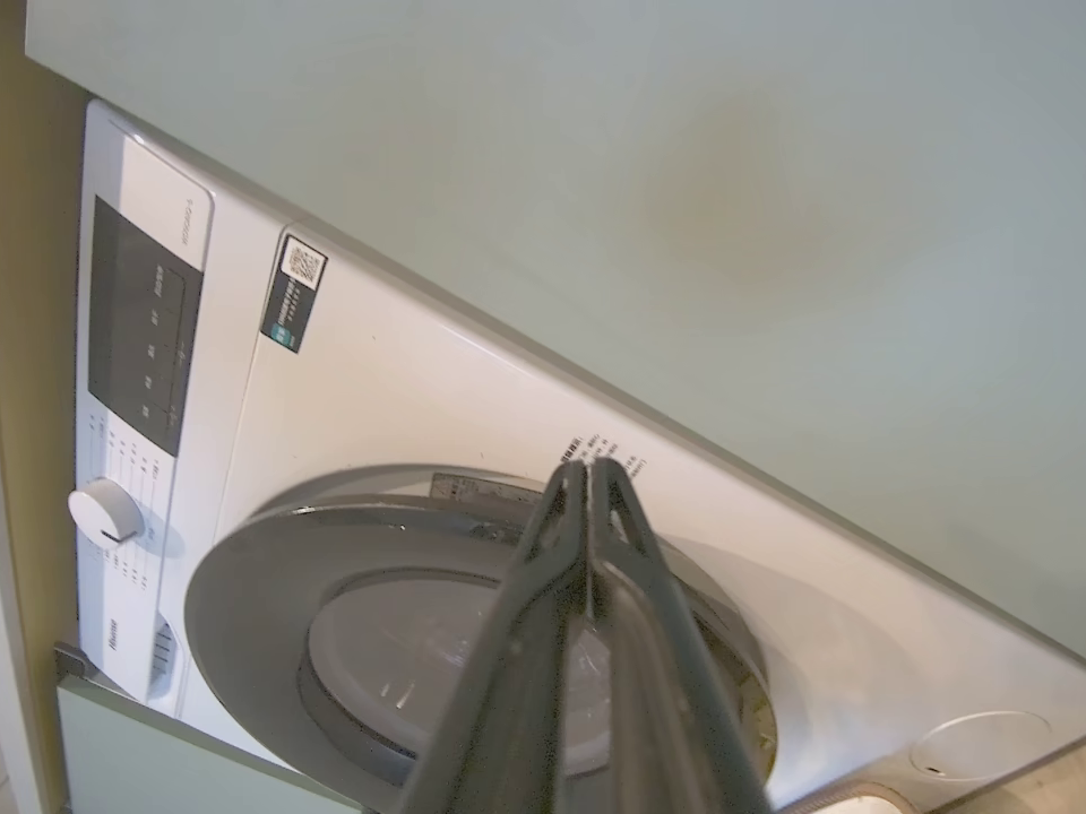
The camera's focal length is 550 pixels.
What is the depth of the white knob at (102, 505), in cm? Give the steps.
Physical size ~ 5.0 cm
Endpoints: (90, 482), (121, 543)
Apparent size = sqrt((121 - 90)**2 + (543 - 482)**2) = 68 px
Depth = focal length * physical size / apparent size = 550 * 5.0 / 68 = 40.4 cm
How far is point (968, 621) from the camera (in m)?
0.37
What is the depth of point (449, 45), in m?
0.23
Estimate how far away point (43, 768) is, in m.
0.67
